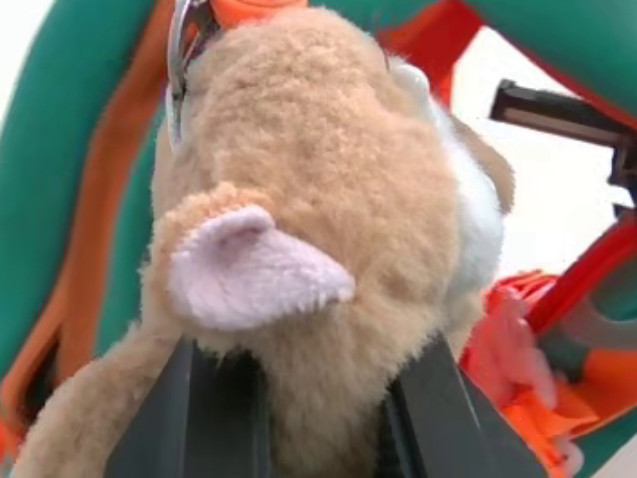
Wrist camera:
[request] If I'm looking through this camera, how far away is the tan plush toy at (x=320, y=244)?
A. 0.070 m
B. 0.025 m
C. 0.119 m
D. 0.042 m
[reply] A
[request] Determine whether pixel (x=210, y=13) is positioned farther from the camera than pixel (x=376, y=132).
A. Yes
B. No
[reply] A
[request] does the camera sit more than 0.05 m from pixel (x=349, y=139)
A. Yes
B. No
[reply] A
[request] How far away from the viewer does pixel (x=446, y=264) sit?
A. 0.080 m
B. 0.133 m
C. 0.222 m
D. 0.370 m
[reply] A
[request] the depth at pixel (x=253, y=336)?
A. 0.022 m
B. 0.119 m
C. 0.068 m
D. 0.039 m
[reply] C
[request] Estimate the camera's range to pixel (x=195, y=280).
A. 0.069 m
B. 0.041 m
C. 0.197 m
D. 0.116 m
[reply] A
